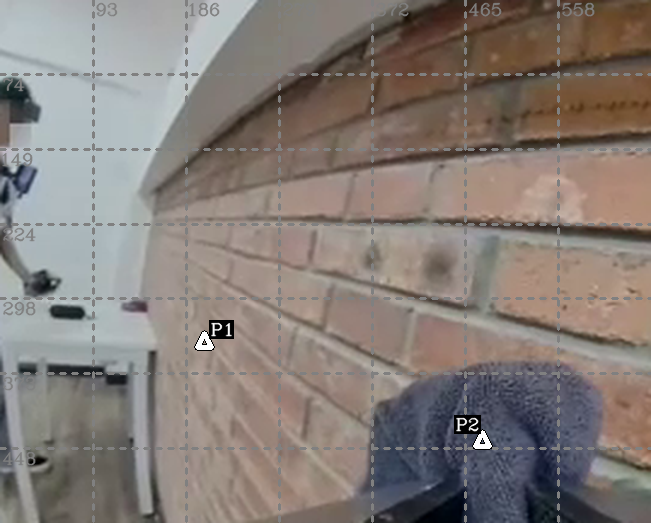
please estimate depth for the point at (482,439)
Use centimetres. 9.0
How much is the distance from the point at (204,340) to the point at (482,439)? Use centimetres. 77.9
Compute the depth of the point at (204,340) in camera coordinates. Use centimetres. 80.2
